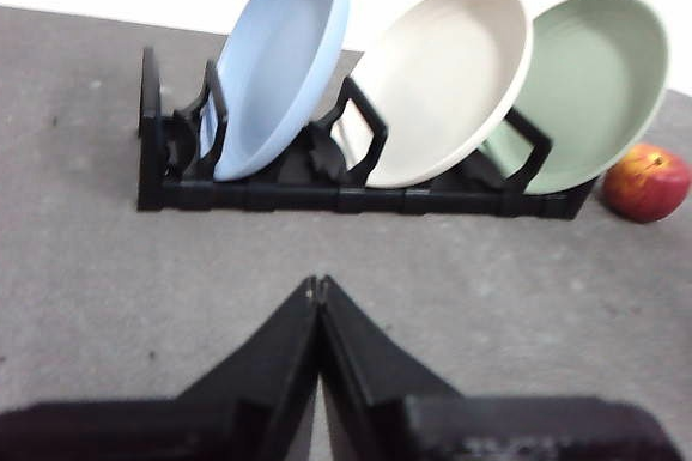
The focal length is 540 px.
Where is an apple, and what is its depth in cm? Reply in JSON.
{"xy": [645, 186], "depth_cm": 52.1}
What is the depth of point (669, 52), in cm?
43.4
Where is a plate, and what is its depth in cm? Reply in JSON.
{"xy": [280, 52], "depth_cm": 44.5}
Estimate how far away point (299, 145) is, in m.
0.509
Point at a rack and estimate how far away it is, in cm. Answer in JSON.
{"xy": [310, 177], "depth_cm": 47.1}
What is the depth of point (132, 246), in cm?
35.8
